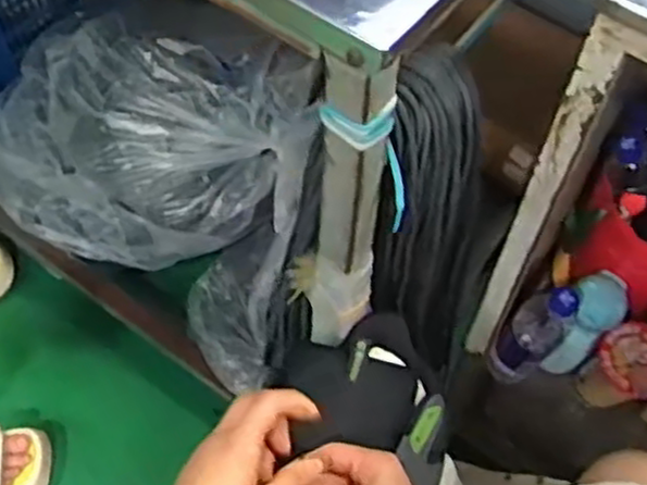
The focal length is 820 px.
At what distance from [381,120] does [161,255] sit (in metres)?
0.754

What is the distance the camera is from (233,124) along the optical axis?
3.699 feet

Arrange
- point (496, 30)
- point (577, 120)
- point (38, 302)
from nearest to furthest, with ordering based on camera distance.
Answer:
point (577, 120)
point (496, 30)
point (38, 302)

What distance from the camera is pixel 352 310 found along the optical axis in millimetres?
667

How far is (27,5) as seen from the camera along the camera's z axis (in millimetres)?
1286

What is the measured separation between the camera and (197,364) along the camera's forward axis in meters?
1.110

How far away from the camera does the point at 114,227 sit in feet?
3.746

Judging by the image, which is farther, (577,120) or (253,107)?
(253,107)

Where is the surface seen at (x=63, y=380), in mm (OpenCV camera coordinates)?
(-382, 202, 1226)

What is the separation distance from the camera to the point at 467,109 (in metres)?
0.559

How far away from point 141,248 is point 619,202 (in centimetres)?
64.2

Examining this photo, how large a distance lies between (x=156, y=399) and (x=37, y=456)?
17.9cm

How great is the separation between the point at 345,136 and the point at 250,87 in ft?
2.259

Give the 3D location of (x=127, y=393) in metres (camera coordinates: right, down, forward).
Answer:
(-0.281, 0.216, 1.193)

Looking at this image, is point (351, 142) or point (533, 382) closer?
point (351, 142)

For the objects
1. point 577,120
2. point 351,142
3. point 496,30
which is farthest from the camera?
point 496,30

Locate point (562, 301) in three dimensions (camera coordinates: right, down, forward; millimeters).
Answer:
(264, 65, 899)

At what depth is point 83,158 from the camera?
1.135m

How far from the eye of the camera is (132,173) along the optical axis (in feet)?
3.680

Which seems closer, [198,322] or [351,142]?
[351,142]

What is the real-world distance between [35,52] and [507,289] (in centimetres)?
87.3

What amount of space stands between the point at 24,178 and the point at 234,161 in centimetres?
31.1

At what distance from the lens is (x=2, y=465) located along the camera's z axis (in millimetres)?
1026
